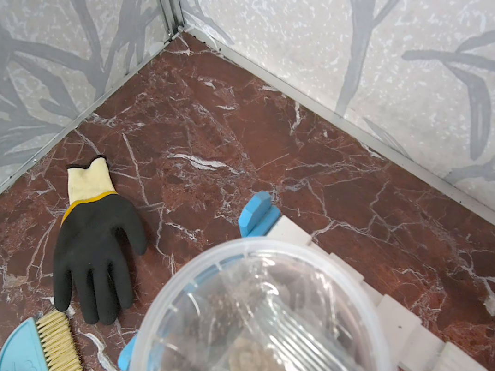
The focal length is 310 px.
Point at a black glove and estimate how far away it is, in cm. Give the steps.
Pixel: (88, 257)
Opposite edges: (83, 316), (114, 192)
Span in pixels = √((114 - 83)² + (316 - 192)²) = 128 px
True span ≈ 17.1 cm
Distance from the camera = focal length × true span / span in pixels = 310 × 17.1 / 128 = 41.4 cm
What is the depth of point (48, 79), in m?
0.529
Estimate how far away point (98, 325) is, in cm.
42.3
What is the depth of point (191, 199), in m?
0.483
